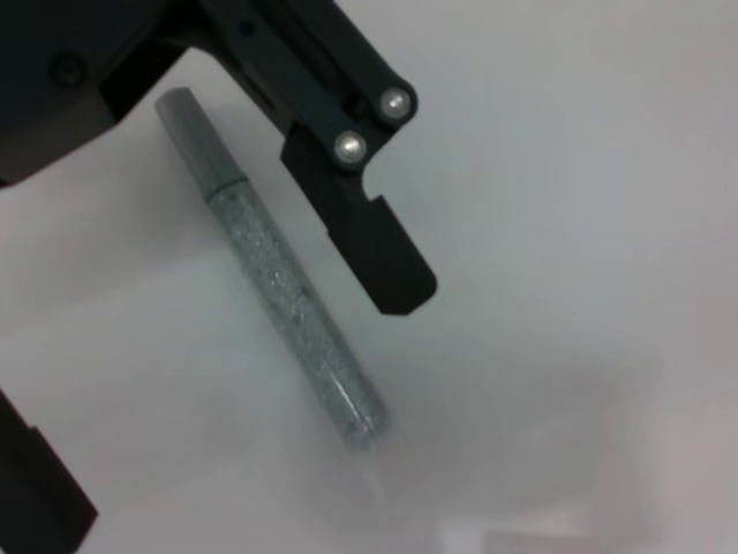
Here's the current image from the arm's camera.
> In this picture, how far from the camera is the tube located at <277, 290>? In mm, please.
Maybe 191 mm.
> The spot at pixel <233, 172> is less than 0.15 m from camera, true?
no
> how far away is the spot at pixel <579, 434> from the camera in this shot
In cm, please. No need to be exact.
Its depth is about 20 cm.
